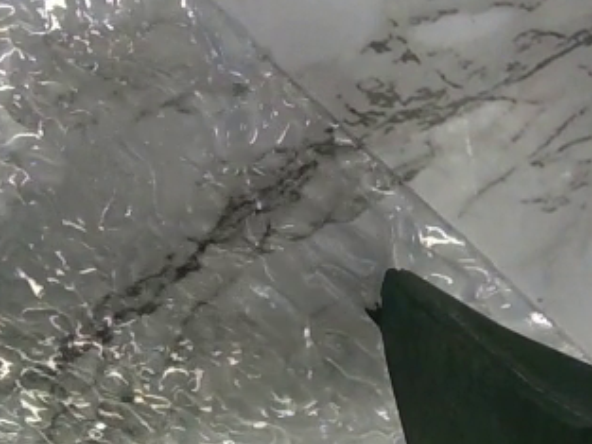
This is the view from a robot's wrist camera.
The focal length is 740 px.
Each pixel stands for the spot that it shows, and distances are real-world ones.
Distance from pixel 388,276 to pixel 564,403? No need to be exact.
about 7 cm
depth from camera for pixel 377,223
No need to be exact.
about 15 cm
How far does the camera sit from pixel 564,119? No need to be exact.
about 15 cm
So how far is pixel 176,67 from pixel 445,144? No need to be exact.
about 5 cm
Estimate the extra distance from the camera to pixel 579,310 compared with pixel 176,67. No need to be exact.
about 3 cm
